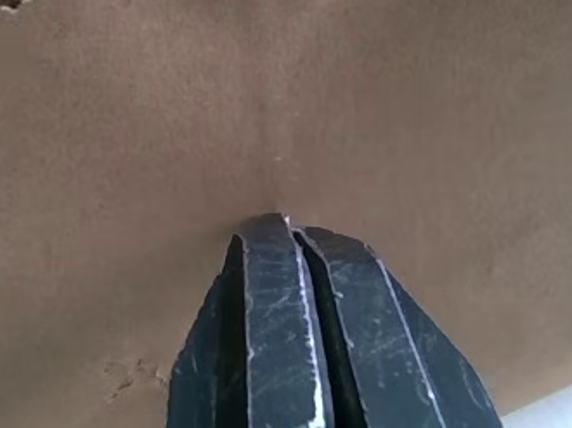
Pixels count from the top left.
Between point (552, 12) and point (534, 234), the one closer to the camera is point (552, 12).
In the real scene, point (538, 44) and point (286, 363) are separated by 68 millimetres, point to point.
Point (32, 77) has a depth from the camera of 83 millimetres.
The depth of point (222, 148) is 96 millimetres.
